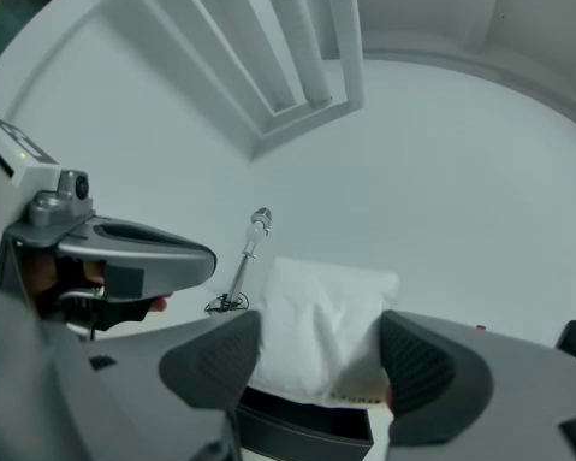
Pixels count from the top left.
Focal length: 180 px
Depth of the surface at 419,279 from the viewer? Tell me briefly.
Approximately 548 millimetres.
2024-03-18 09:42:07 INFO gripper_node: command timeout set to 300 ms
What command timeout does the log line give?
300 ms
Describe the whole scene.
A gripper with dark pads holds a soft white packet in front of a pale room. Behind it are a dark open box or tray and a thin upright stand, and another grey robotic gripper is on the left. Pipes or beams run along the ceiling above.
From where the camera is, is the surface at 159,214 the more distant one compared to the surface at 389,108?
no
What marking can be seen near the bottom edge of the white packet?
There is a short line of dark, blurry lettering along it.
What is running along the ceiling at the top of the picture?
Pale pipes or beams
depth from camera for the surface at 373,93
Answer in a sentence.
It's about 803 millimetres away.
Which of the tissue pack at 322,330 or the surface at 283,248 is the shorter distance from the camera? Answer in a sentence.
That would be the tissue pack at 322,330.
